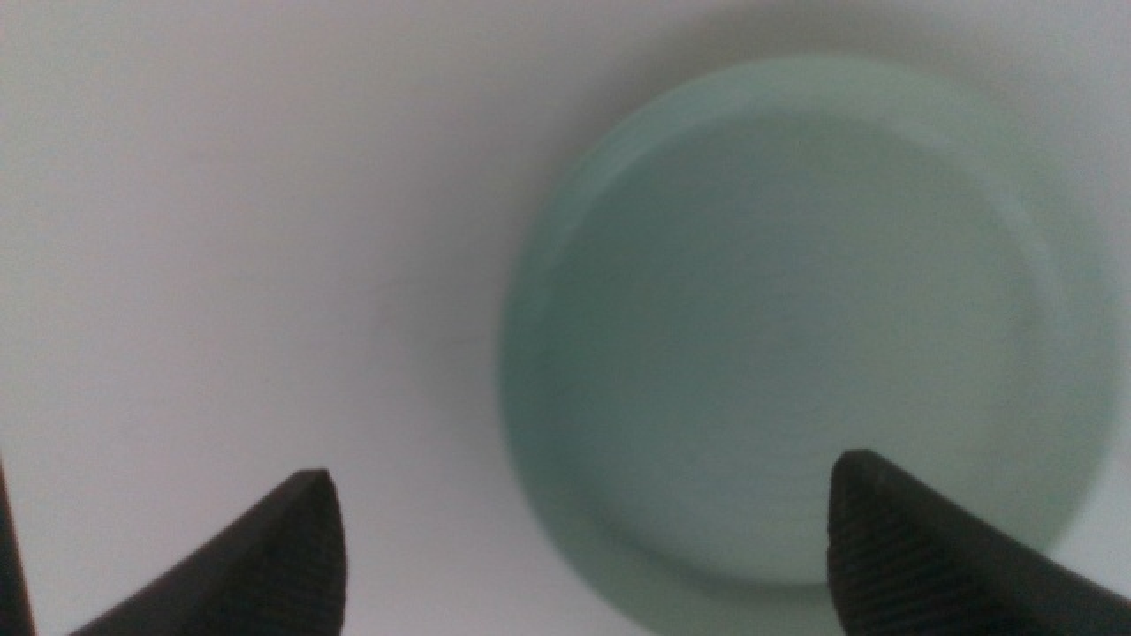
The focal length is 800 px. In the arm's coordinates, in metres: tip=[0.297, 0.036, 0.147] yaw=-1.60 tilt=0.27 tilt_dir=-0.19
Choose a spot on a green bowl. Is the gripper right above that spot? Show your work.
Green bowl: pixel (810, 283)
Where the gripper would land: (566, 367)
Offset right in the picture ≈ 0.074 m
Offset up in the picture ≈ 0.023 m
Picture right, in the arm's axes = (cos(yaw), sin(yaw)) = (cos(-1.60), sin(-1.60)) = (-0.029, -1.000)
Picture up, in the arm's axes = (-sin(yaw), cos(yaw)) = (1.000, -0.029)
Move = offset right × picture right + offset up × picture up = 0.074 × (-0.029, -1.000) + 0.023 × (1.000, -0.029) = (0.021, -0.075) m
Goal = tip + move = (0.297, 0.036) + (0.021, -0.075) = (0.318, -0.039) m
Length of the move = √(0.021² + (-0.075)²) = 0.078 m
Lined up (within 0.02 m)? 0.078 ≥ 0.02, so no
